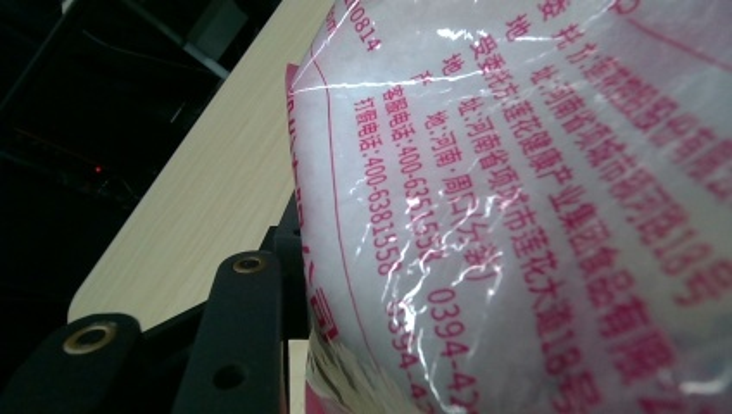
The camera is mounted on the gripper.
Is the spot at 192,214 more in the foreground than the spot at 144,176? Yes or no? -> yes
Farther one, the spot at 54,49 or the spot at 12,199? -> spot at 12,199
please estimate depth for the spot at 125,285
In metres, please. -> 0.412
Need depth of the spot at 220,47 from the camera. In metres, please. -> 1.497
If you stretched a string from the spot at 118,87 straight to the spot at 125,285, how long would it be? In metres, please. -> 1.385
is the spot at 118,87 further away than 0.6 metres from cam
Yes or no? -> yes
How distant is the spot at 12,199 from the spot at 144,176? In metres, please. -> 0.656
